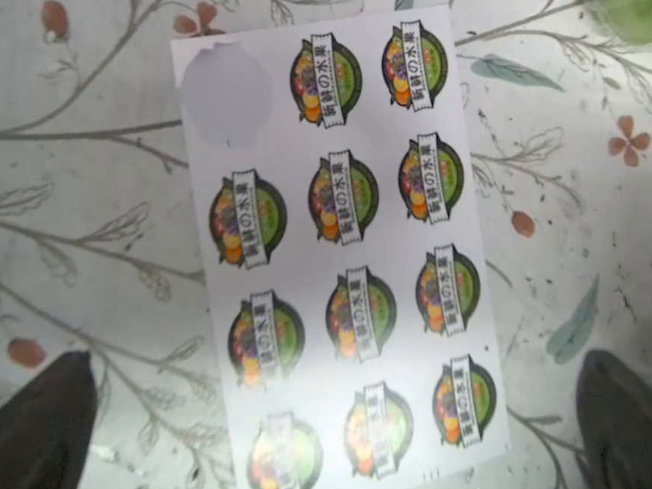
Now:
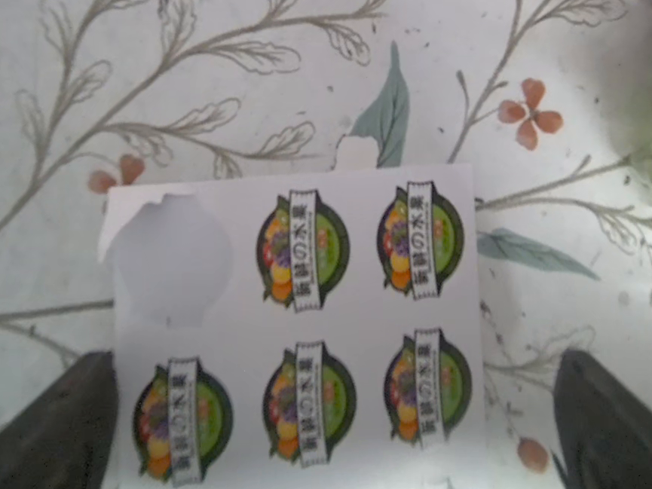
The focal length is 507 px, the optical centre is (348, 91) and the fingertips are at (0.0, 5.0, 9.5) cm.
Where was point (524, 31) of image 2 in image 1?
out of view
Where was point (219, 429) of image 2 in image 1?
[277, 221]
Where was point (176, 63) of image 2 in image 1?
out of view
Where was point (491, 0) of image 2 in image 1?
out of view
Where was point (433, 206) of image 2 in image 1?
[422, 39]
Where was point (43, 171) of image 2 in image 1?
[137, 17]
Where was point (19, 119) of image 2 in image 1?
out of view
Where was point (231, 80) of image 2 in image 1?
out of view
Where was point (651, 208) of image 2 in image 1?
[600, 36]
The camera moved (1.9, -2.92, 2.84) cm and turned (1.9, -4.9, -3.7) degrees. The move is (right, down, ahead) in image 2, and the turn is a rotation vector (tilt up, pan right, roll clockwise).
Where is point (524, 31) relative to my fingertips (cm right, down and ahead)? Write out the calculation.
Match in image 1: out of view, so can't triangulate
Estimated depth ≈ 11.0 cm
Right of the camera = (x - centre x) * depth / focal length = (524 - 348) * 11.0 / 507 = 3.8 cm
Down from the camera = (y - centre y) * depth / focal length = (31 - 91) * 11.0 / 507 = -1.3 cm
From the fingertips = (right, down, depth) - fingertips = (3.8, -1.3, 11.0) - (0.0, 5.0, 9.5) = (3.8, -6.3, 1.5) cm
Is that point where the fingertips would close? no
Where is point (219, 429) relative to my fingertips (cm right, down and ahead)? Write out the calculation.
Match in image 1: (277, 221)
Lens distortion: small
Without the rotation = (277, 221) rotated by (-1.9, 4.9, 3.7) degrees = (312, 234)
Disparity in y = 234 - 429 = -195 px
Pixels from centre = 234 - 91 = 143 px
Depth = (focal length * move down - pixels from centre * move ahead) / disparity = (507 * (-2.92) - 143 * 2.84) / (-195) = (-1480.44 - 406.12) / (-195) = -1886.56 / (-195) = 9.7 cm
Right of the camera ≈ -2.4 cm
Down from the camera ≈ 6.1 cm
From the fingertips = (right, down, depth) - fingertips = (-2.4, 6.1, 9.7) - (0.0, 5.0, 9.5) = (-2.4, 1.1, 0.2) cm
Is that point where the fingertips would close? maybe
